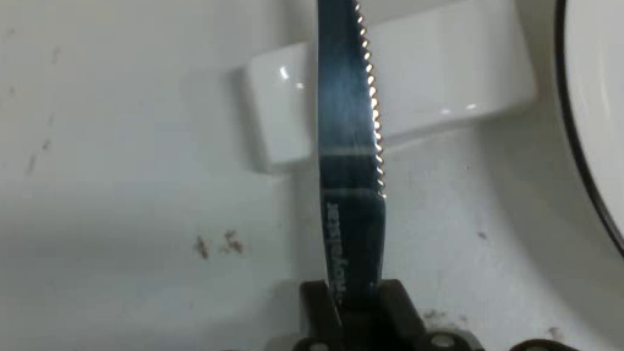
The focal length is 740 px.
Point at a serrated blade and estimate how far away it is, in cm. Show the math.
Position in the image: (345, 130)
Edges: (316, 126), (379, 122)
Apparent span = √((379 − 316)² + (126 − 122)²) = 63 px
True span ≈ 1.5 cm
Distance from the camera = focal length × true span ÷ apparent span = 740 × 1.5 ÷ 63 = 17.6 cm
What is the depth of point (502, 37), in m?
0.192
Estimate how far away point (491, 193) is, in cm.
20.9
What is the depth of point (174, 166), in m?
0.217
